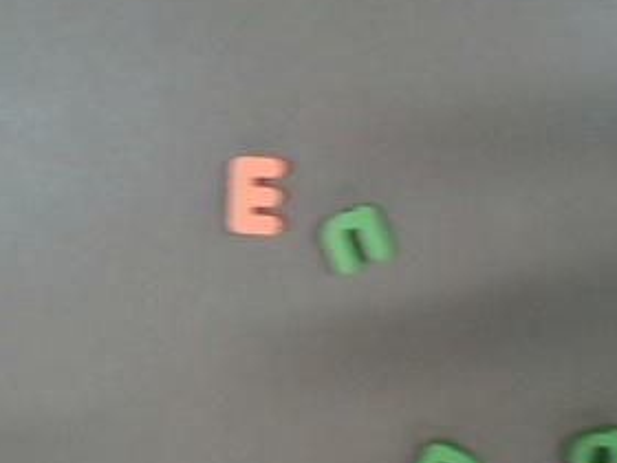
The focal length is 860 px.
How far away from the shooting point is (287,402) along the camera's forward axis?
366 millimetres

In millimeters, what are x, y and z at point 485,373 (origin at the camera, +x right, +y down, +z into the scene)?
(76, 61, 364)

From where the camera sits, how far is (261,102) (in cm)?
35.0

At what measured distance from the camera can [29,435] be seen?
0.367m

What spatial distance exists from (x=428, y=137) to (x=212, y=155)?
0.089m

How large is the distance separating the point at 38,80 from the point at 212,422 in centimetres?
16.0

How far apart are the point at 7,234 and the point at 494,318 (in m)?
0.208

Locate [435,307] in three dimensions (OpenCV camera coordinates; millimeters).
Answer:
(53, 32, 361)

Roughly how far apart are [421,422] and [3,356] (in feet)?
0.596

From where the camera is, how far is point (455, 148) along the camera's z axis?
353 mm

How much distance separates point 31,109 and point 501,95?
0.192 m

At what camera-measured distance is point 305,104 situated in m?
0.351

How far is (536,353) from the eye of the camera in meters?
0.364

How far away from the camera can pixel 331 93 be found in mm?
350

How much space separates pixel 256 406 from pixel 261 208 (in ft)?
0.281

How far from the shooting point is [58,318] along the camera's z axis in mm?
360

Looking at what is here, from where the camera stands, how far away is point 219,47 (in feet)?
1.140

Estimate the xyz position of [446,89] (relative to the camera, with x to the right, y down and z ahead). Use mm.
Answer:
(56, -58, 350)
